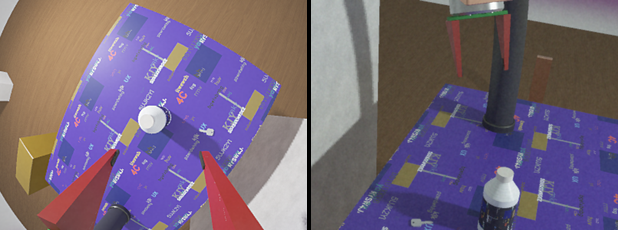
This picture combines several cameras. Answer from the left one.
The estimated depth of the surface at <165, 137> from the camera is 454 millimetres.
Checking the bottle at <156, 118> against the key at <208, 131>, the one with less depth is the bottle.
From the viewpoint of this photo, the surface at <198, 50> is 416 millimetres away.
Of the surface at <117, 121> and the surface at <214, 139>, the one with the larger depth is the surface at <117, 121>.
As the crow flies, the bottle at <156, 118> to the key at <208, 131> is 170 millimetres.
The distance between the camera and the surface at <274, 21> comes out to 958 millimetres.
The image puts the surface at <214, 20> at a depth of 1117 millimetres.
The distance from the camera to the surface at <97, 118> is 509 millimetres.
